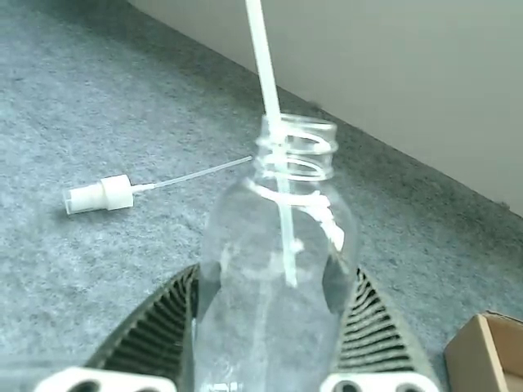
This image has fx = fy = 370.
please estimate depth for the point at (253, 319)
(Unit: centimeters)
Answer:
10 cm
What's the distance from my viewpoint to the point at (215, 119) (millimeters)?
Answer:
392 mm
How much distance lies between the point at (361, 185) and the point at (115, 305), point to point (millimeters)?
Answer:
246 mm
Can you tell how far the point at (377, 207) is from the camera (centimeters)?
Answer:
34 cm
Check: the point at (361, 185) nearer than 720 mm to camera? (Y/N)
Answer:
Y
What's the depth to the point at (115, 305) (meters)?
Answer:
0.20 m
